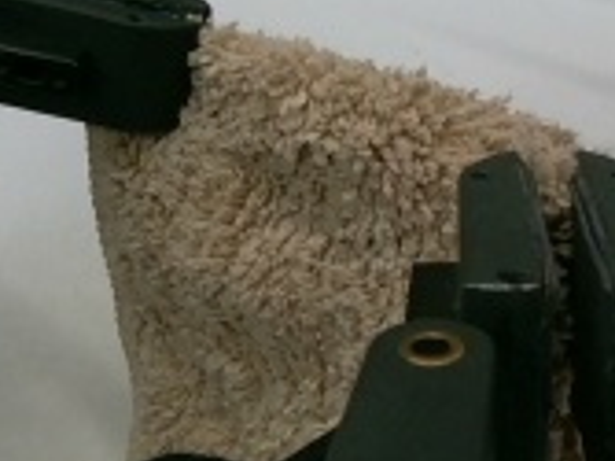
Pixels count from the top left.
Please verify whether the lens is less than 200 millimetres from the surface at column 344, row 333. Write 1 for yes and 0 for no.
1
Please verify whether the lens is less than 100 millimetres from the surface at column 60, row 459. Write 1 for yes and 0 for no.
0
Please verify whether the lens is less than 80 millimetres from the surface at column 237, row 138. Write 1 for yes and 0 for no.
0
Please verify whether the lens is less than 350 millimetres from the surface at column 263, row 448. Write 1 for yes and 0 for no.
1
